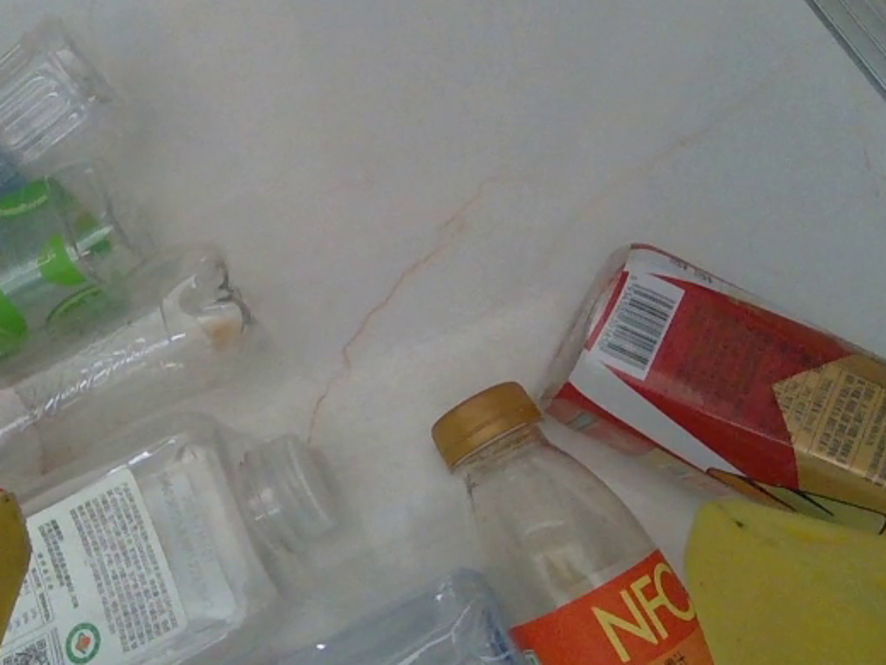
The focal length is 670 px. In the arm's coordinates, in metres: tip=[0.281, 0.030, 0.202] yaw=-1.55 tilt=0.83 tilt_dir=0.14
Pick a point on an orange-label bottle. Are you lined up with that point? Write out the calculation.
Orange-label bottle: pixel (580, 580)
Going straight down, the gripper lands at: (412, 533)
Offset right in the image ≈ 0.056 m
Offset up in the image ≈ -0.014 m
Image right, in the arm's axes = (cos(yaw), sin(yaw)) = (cos(-1.55), sin(-1.55)) = (0.021, -1.000)
Image up, in the arm's axes = (-sin(yaw), cos(yaw)) = (1.000, 0.021)
Move = offset right · image right + offset up · image up = 0.056 · (0.021, -1.000) + (-0.014) · (1.000, 0.021) = (-0.013, -0.056) m
Target = tip + move = (0.281, 0.030) + (-0.013, -0.056) = (0.268, -0.026) m
Length of the move = √((-0.013)² + (-0.056)²) = 0.057 m
Lined up (within 0.02 m)? 0.057 ≥ 0.02, so no
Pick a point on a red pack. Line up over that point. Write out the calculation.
Red pack: pixel (707, 358)
Going straight down, the gripper lands at: (412, 533)
Offset right in the image ≈ 0.100 m
Offset up in the image ≈ 0.054 m
Image right, in the arm's axes = (cos(yaw), sin(yaw)) = (cos(-1.55), sin(-1.55)) = (0.021, -1.000)
Image up, in the arm's axes = (-sin(yaw), cos(yaw)) = (1.000, 0.021)
Move = offset right · image right + offset up · image up = 0.100 · (0.021, -1.000) + 0.054 · (1.000, 0.021) = (0.056, -0.099) m
Target = tip + move = (0.281, 0.030) + (0.056, -0.099) = (0.337, -0.069) m
Length of the move = √(0.056² + (-0.099)²) = 0.114 m
Lined up already (within 0.02 m)? 0.114 ≥ 0.02, so no
